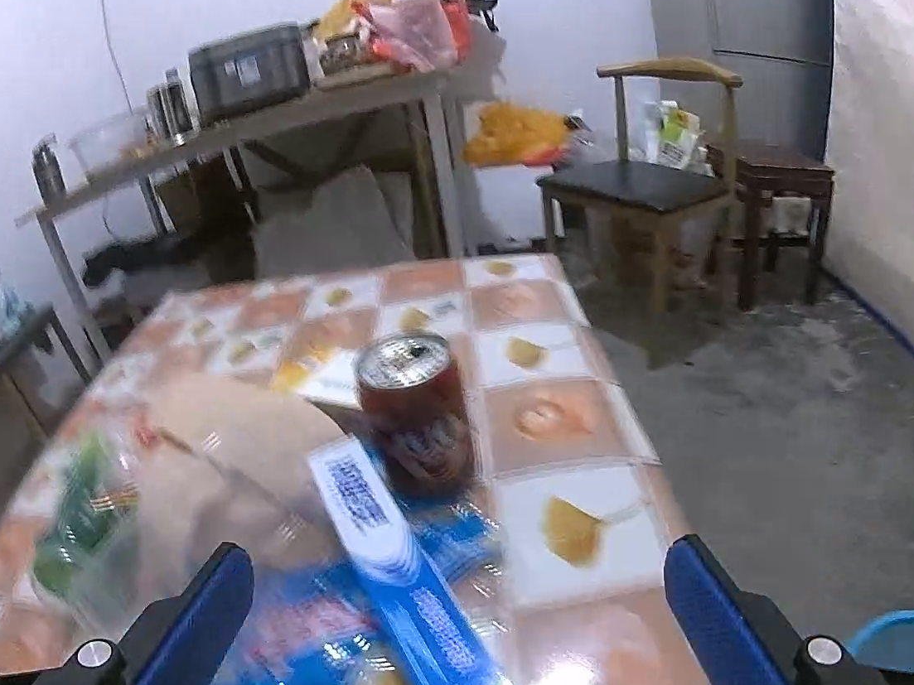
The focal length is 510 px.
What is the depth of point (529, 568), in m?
0.27
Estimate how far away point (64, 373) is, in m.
1.50
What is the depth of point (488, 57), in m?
1.83
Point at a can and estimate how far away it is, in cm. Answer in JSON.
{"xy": [408, 379], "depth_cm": 28.2}
